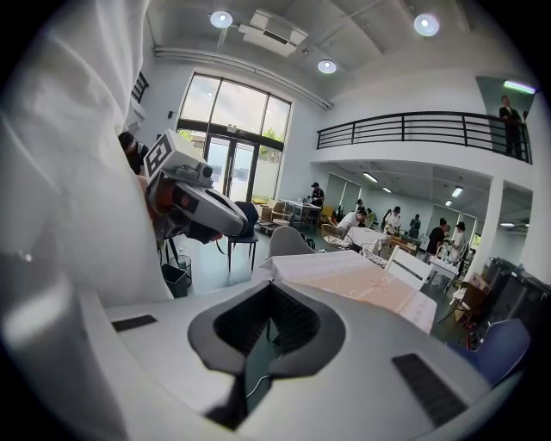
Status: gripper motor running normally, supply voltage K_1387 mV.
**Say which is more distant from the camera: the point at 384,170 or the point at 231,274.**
The point at 384,170 is the more distant one.

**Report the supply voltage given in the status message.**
The supply voltage is K_1387 mV.

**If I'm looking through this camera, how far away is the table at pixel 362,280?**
I'd estimate 1.8 ft.

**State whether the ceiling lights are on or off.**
The ceiling lights are on.

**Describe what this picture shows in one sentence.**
A wide-angle view from a gripper shows a bright, high-ceilinged room with tables, chairs, several people working in the background, and a person standing on a railed balcony.

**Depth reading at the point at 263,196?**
About 14.9 ft.

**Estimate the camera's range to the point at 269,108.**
12.1 ft, roughly.

